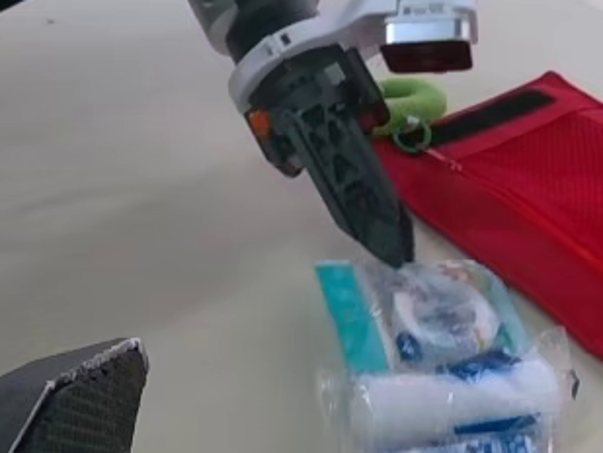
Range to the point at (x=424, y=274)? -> 36.6 cm
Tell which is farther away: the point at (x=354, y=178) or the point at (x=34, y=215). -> the point at (x=34, y=215)
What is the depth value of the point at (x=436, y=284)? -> 36.1 cm
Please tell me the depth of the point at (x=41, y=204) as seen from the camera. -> 43.1 cm
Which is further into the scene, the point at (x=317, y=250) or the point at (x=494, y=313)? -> the point at (x=317, y=250)
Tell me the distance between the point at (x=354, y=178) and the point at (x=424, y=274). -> 5.8 cm
